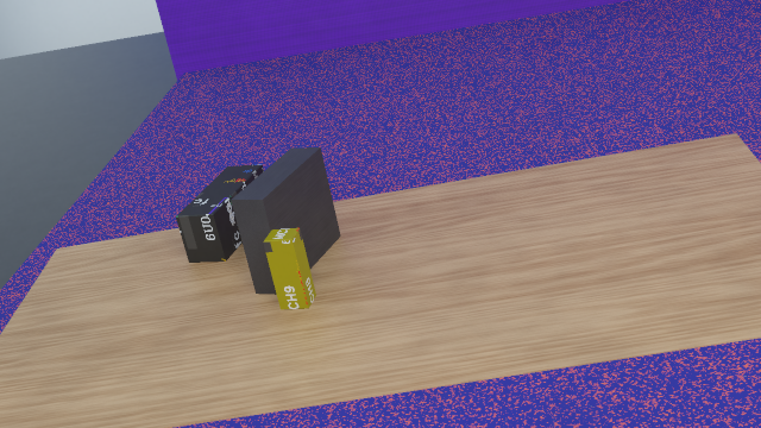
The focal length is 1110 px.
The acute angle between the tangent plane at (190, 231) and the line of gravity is 0 deg.
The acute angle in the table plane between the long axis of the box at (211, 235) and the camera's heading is 22 deg.
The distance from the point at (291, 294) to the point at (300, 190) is 8.7 cm.
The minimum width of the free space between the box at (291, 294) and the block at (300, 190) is 0.5 cm.
